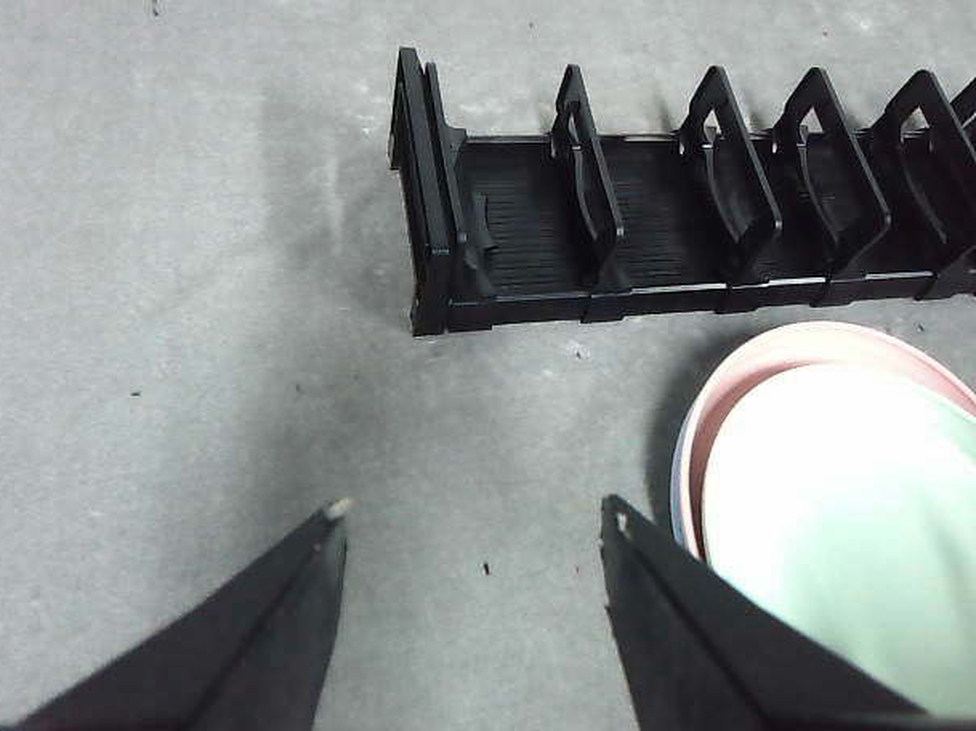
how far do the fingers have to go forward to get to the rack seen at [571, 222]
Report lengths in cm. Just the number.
30.6
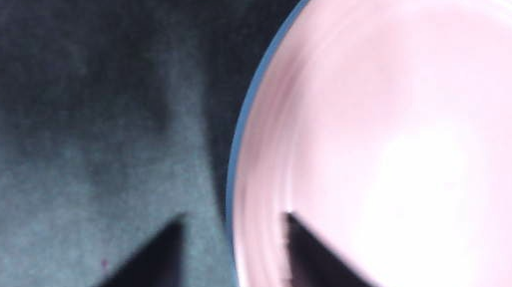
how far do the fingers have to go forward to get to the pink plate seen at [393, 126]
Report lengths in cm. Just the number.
6.3
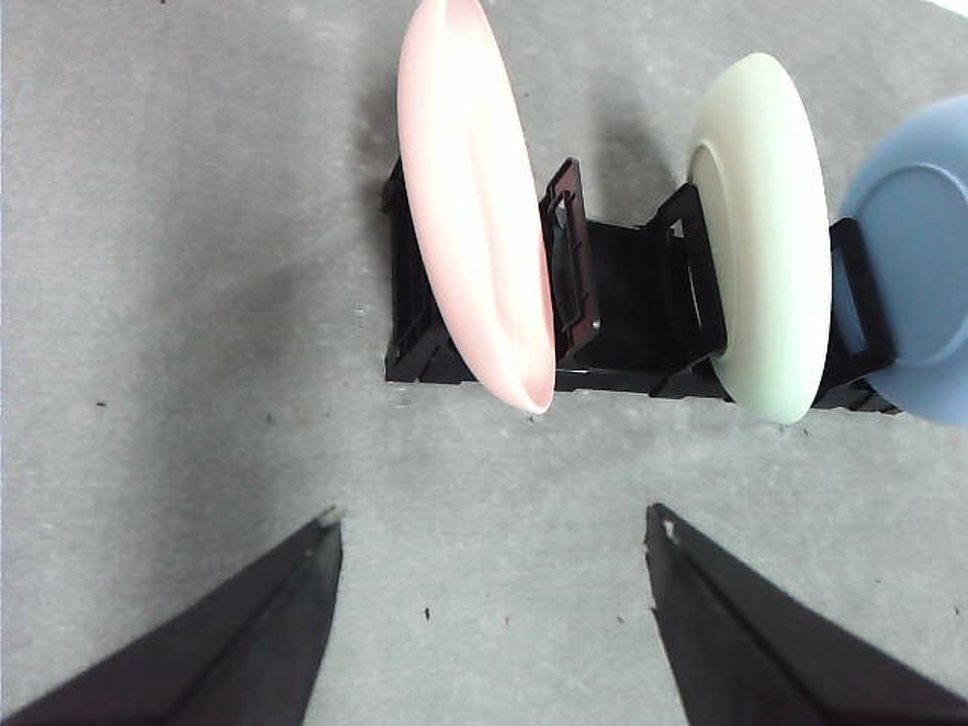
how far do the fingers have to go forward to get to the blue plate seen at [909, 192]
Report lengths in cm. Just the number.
31.2
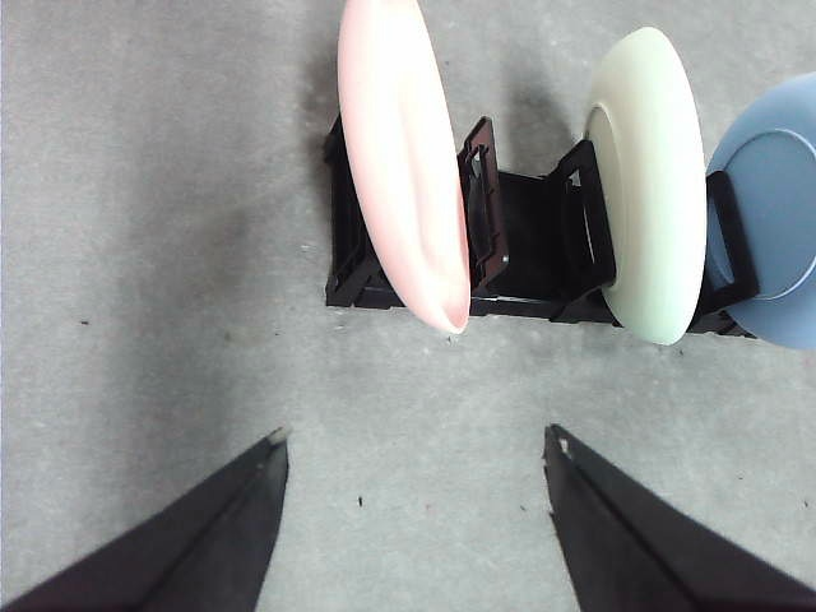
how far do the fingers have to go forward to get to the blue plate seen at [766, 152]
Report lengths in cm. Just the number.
31.6
